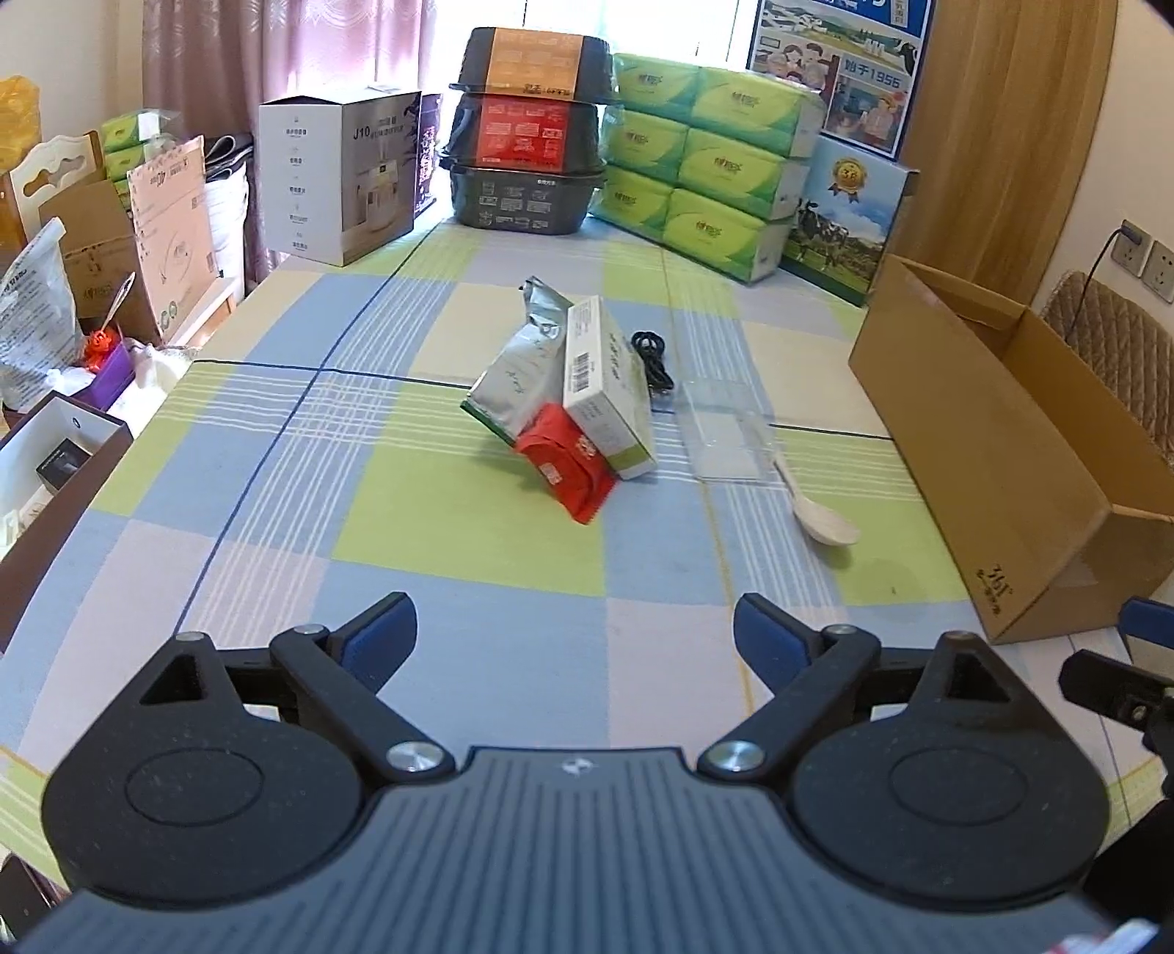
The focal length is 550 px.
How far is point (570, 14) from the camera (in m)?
1.257
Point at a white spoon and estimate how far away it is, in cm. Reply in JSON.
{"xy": [822, 514], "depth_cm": 33.7}
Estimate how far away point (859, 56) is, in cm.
47.7
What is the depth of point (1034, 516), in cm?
25.0
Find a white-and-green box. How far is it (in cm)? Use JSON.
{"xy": [610, 390], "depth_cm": 31.7}
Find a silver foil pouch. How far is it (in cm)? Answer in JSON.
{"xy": [518, 368], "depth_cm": 33.9}
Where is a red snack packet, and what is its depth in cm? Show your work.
Location: (569, 470)
Edges: (531, 419), (602, 504)
Size in the image = √((602 − 531)² + (504 − 419)²) = 111 px
Actual size ≈ 6.7 cm
Depth = focal length × actual size / size in the image = 550 × 6.7 / 111 = 33.2 cm
